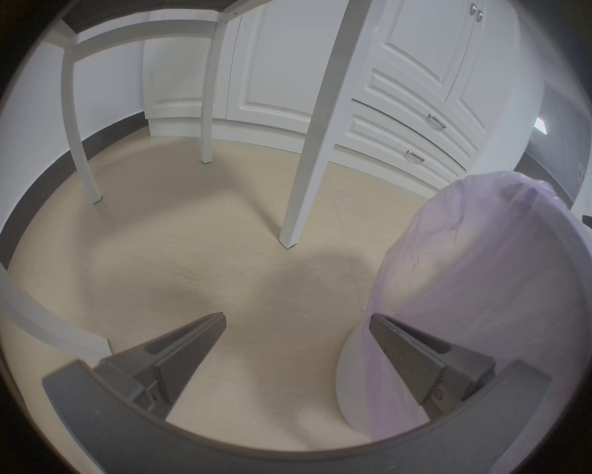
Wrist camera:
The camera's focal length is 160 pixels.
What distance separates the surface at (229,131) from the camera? Maybe 53.5 cm.
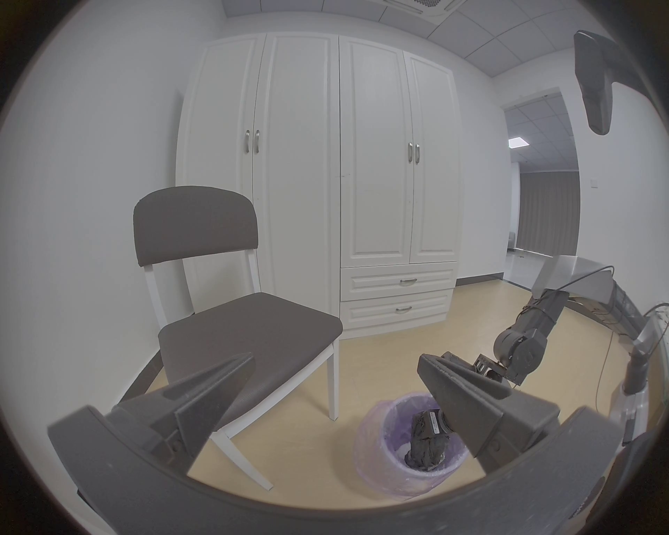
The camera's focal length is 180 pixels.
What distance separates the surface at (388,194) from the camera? Maybe 84.8 cm.
